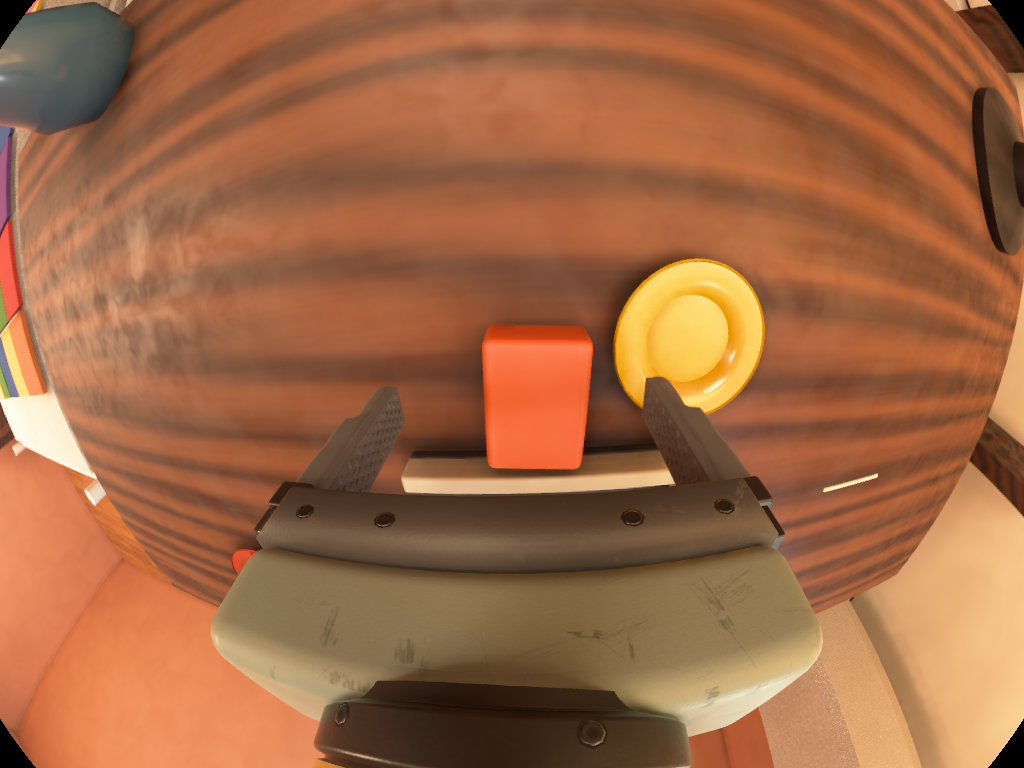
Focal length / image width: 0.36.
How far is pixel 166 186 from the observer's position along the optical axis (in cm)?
14.6

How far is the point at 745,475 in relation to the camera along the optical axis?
0.295ft

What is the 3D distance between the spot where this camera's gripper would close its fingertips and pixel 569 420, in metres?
0.03

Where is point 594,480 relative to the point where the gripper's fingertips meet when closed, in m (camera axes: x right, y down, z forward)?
(0.041, 0.044, 0.028)

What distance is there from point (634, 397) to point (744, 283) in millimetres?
84

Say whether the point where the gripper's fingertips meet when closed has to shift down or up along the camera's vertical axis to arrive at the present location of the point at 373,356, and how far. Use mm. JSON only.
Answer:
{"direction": "up", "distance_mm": 23}

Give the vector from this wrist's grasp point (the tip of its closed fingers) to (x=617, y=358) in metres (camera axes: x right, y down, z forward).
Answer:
(0.048, -0.020, 0.013)

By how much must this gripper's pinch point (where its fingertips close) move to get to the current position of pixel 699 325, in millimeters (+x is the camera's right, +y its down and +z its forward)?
(94, -38, 11)

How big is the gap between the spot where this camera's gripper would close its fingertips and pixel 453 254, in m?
0.08

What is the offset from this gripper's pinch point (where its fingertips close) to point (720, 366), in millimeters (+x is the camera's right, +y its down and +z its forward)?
(111, -17, 18)

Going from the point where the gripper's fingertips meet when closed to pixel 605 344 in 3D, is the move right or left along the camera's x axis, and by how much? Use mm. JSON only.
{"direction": "right", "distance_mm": 45}

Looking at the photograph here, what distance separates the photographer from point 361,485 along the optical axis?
120mm

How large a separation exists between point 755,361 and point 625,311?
0.276 feet

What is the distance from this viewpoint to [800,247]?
0.15 metres

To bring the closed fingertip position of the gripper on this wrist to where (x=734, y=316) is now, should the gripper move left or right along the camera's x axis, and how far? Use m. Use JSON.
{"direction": "right", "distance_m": 0.112}

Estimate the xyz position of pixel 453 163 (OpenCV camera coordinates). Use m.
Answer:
(-0.028, -0.104, 0.151)

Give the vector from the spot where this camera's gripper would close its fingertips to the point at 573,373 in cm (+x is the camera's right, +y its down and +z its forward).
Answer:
(2.4, -1.3, 0.1)

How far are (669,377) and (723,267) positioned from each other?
6.6 centimetres

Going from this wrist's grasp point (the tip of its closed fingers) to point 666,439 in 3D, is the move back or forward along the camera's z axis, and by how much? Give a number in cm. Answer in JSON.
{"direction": "back", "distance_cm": 3.5}

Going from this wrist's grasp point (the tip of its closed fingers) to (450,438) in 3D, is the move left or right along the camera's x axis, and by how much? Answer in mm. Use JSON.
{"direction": "left", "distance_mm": 41}
